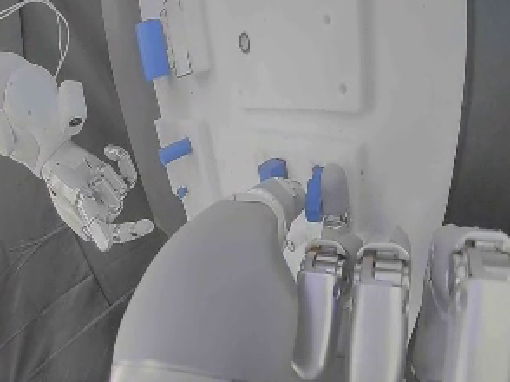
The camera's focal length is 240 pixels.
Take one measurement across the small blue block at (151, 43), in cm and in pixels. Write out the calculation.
True size ≈ 6.0 cm
Opposite edges: (147, 21), (158, 78)
Size in pixels = sqrt((158 - 147)^2 + (78 - 21)^2) = 58 px
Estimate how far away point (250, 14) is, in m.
0.142
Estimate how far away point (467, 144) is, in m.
0.093
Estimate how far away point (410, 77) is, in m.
0.099
